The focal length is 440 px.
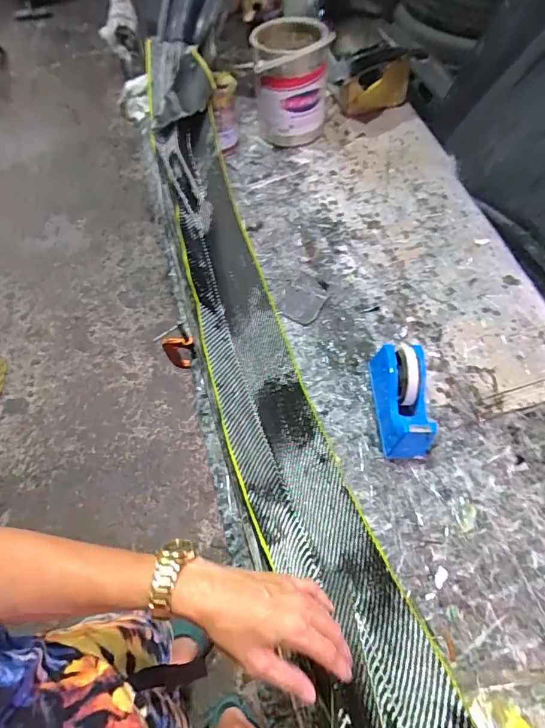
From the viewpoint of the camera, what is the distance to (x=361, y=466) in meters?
0.651

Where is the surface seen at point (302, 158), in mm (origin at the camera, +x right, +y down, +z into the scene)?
(71, -492, 1050)

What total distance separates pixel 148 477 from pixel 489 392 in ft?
3.724

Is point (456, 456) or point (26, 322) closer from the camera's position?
point (456, 456)

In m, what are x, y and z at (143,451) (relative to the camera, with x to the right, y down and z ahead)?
(-0.444, 0.302, 1.508)

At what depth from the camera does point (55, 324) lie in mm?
1895

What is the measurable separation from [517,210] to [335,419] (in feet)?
4.130

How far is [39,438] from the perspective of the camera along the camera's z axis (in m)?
1.564

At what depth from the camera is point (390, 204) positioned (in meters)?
0.934

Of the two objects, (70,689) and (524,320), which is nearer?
(70,689)

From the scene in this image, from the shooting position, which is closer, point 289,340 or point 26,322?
point 289,340

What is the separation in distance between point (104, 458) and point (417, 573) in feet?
4.029

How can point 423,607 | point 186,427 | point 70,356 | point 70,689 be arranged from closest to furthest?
point 70,689 < point 423,607 < point 186,427 < point 70,356

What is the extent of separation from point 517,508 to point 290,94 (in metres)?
0.909

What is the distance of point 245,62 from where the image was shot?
48.42 inches

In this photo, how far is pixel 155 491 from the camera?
4.768ft

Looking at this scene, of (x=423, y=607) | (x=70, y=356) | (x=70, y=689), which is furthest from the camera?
(x=70, y=356)

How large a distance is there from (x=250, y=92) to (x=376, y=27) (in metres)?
0.352

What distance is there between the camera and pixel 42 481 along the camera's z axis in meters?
1.517

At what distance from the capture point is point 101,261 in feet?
6.934

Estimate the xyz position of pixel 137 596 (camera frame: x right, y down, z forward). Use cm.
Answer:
(-11.4, 19.6, 37.0)

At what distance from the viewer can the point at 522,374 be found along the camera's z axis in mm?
702

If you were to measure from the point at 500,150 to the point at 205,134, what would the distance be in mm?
1171
